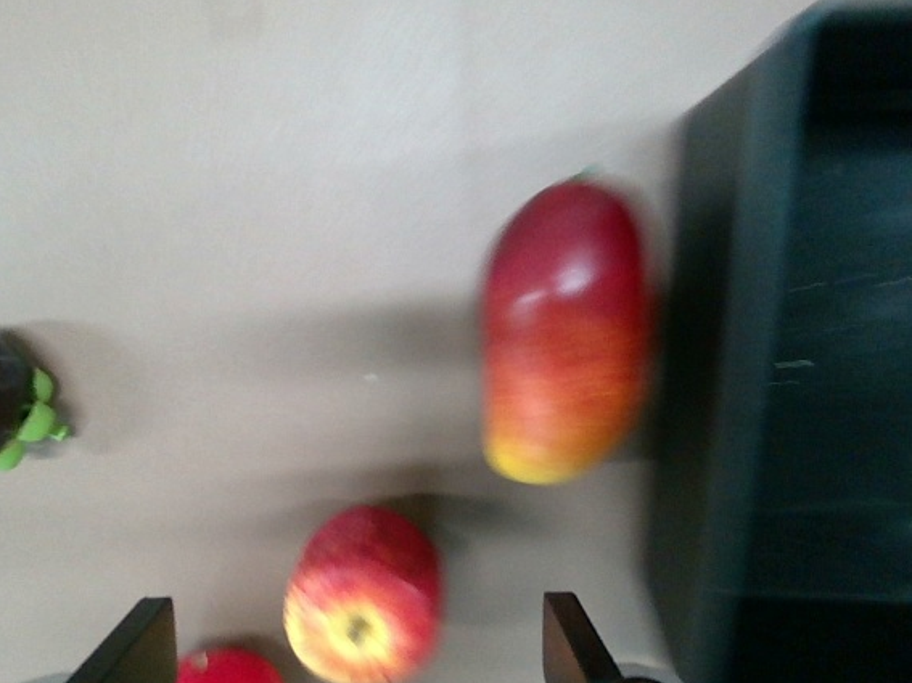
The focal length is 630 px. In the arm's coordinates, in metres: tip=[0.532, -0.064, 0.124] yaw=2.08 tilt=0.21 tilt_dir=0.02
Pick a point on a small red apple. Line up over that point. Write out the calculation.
Small red apple: pixel (362, 598)
Going straight down, the gripper lands at: (407, 431)
Error right in the picture ≈ -0.013 m
Error up in the picture ≈ -0.049 m
Picture right, in the arm's axes = (cos(yaw), sin(yaw)) = (cos(2.08), sin(2.08)) = (-0.487, 0.873)
Picture up, in the arm's axes = (-sin(yaw), cos(yaw)) = (-0.873, -0.487)
Move = error right · picture right + error up · picture up = -0.013 · (-0.487, 0.873) + (-0.049) · (-0.873, -0.487) = (0.049, 0.013) m
Target = tip + move = (0.532, -0.064) + (0.049, 0.013) = (0.581, -0.051) m
Length of the move = √(0.049² + 0.013²) = 0.051 m
Lined up already (within 0.02 m)? 0.051 ≥ 0.02, so no
